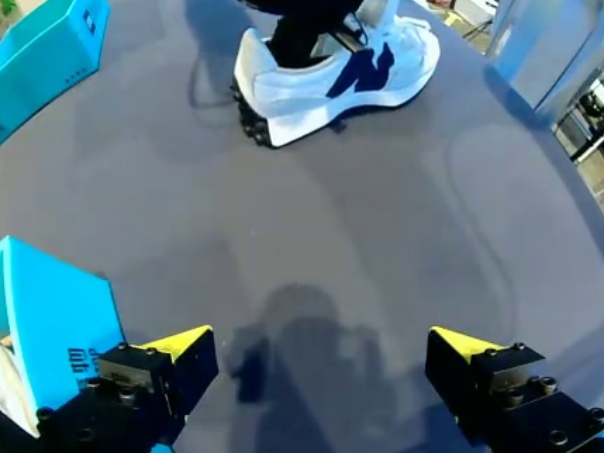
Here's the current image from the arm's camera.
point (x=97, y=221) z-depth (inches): 11.5
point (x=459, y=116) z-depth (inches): 13.3
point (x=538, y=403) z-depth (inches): 1.8
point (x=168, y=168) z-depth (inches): 12.4
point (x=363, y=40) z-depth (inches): 8.5
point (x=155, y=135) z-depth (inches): 13.1
